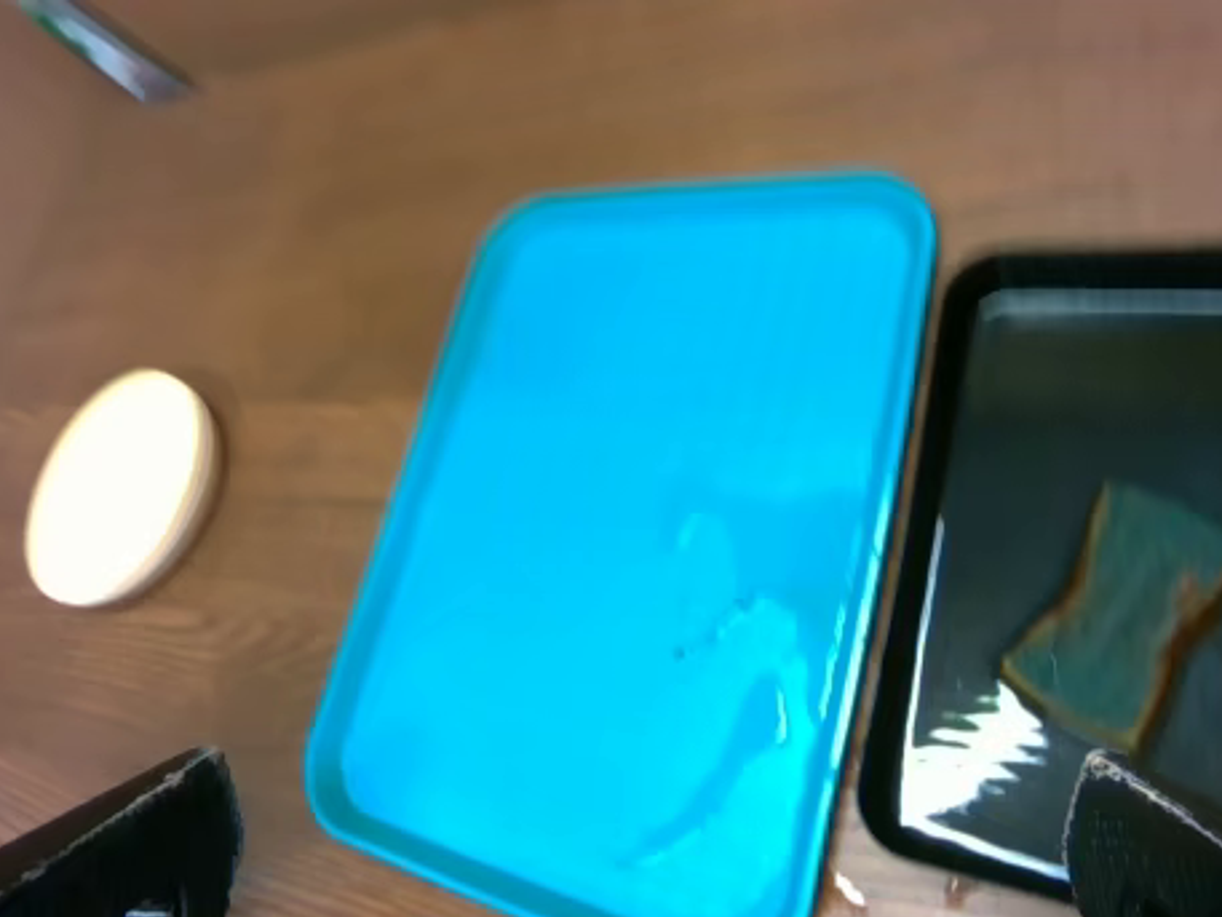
Is the pixel column number of the sponge at (1129,642) higher than that of the image's centre column?
Options: yes | no
=> yes
To keep the plates at (121,487) in view, which half of the photo should you cover, the left or right?
Options: right | left
=> right
